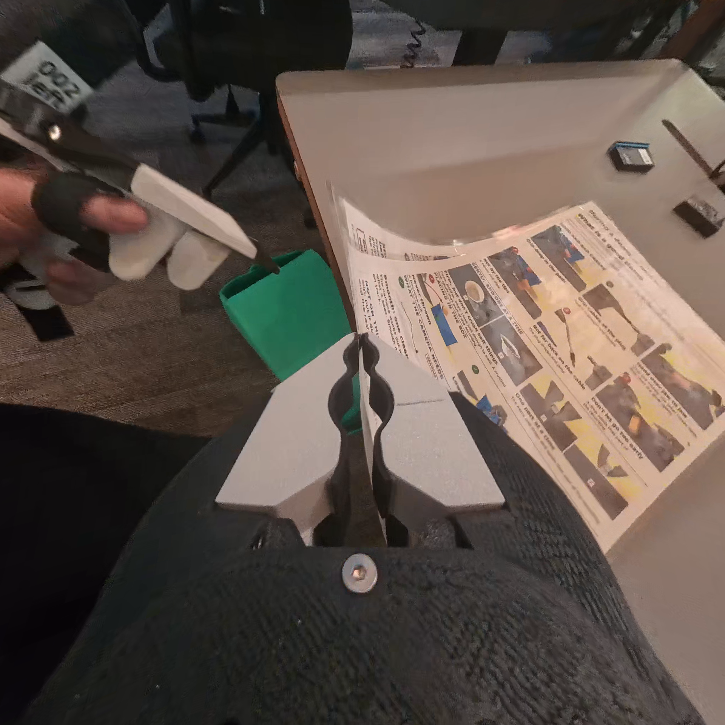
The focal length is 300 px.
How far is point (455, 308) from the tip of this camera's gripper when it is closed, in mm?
188

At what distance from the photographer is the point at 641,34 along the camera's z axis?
165.5cm

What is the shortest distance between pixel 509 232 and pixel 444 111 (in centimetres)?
21.1

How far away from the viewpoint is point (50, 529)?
199mm

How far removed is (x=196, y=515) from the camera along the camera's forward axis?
63mm

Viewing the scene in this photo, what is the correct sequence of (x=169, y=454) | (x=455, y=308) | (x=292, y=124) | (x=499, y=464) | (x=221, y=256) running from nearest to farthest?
(x=499, y=464)
(x=221, y=256)
(x=455, y=308)
(x=169, y=454)
(x=292, y=124)

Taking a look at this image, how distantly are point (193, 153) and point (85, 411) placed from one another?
3.475 feet

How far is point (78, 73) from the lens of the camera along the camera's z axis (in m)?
0.180

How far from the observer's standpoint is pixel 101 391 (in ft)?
2.868

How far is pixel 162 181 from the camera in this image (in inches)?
6.03

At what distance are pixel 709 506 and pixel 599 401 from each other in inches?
4.83

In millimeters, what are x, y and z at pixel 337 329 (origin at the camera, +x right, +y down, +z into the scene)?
(-66, -87, 795)

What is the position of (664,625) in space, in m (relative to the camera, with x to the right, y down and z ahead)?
(0.230, 0.201, 0.232)

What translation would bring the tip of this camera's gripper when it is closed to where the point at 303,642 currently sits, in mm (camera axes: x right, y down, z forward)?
(-8, 53, -110)

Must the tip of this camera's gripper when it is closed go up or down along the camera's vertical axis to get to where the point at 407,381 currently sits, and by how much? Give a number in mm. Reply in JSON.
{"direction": "down", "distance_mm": 20}

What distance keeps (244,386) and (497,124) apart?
853 mm

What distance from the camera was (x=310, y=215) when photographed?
113.8cm

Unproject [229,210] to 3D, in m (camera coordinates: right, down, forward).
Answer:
(-0.504, -0.578, 1.154)

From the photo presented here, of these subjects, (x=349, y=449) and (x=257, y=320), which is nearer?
(x=257, y=320)

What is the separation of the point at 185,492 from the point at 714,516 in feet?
1.363

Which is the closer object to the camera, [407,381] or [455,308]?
[407,381]

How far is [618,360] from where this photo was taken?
313 millimetres

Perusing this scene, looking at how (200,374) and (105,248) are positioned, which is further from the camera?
(200,374)

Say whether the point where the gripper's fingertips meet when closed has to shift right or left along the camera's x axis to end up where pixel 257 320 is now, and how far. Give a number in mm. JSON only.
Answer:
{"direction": "left", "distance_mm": 261}

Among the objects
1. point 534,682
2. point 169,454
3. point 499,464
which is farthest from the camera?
point 169,454

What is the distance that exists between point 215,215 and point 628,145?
571 millimetres

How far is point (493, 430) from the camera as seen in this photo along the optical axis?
0.271 feet
